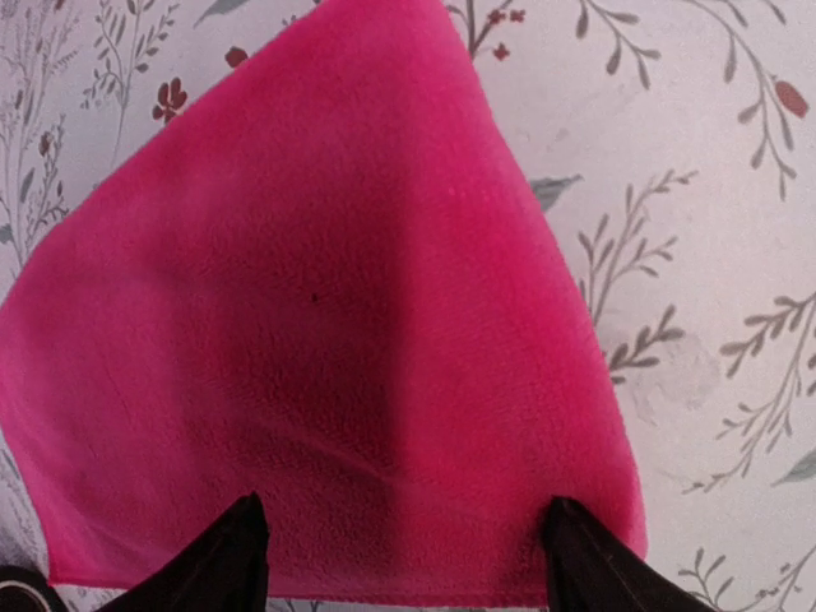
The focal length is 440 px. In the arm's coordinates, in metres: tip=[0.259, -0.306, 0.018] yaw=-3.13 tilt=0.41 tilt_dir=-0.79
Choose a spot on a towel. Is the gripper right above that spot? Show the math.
Towel: at (313, 306)
Spot straight below the gripper: (418, 497)
Error right in the image ≈ -0.027 m
Error up in the image ≈ 0.048 m
Image right, in the arm's axes = (cos(yaw), sin(yaw)) = (cos(-3.13), sin(-3.13)) = (-1.000, -0.012)
Image up, in the arm's axes = (-sin(yaw), cos(yaw)) = (0.012, -1.000)
Move = error right × image right + error up × image up = -0.027 × (-1.000, -0.012) + 0.048 × (0.012, -1.000) = (0.028, -0.048) m
New position = tip + move = (0.259, -0.306) + (0.028, -0.048) = (0.287, -0.354) m
Length of the move = √(0.028² + (-0.048)²) = 0.056 m
Lined up (within 0.02 m)? 0.056 ≥ 0.02, so no
